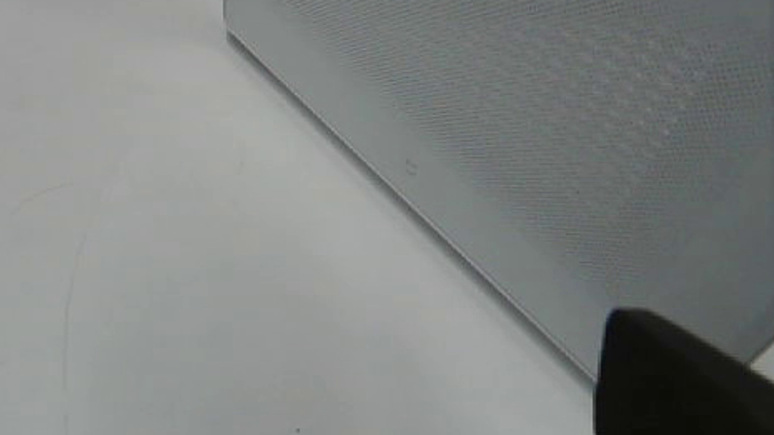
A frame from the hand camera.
Tell the distance of the fingers tips to the microwave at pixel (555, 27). Use a full sentence.

From the fingertips, the distance to the microwave comes to 0.242 m.

